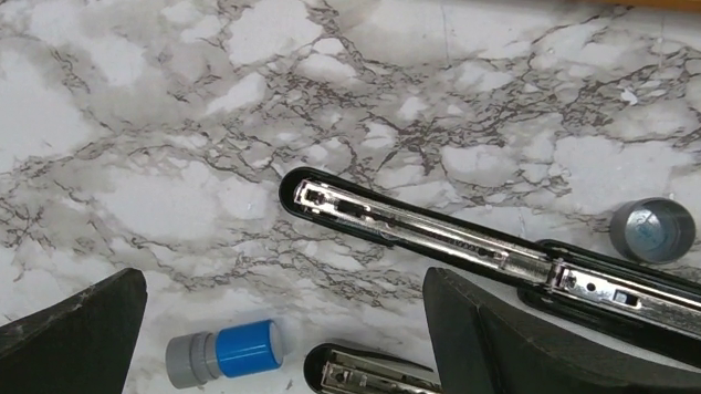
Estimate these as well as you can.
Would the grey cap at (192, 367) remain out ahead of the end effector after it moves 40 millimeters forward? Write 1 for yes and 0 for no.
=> 0
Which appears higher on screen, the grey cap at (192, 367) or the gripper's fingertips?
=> In the picture, the gripper's fingertips appear higher than the grey cap at (192, 367).
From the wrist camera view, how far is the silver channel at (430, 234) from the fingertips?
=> 4 inches, roughly.
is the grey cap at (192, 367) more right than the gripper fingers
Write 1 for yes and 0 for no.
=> 0
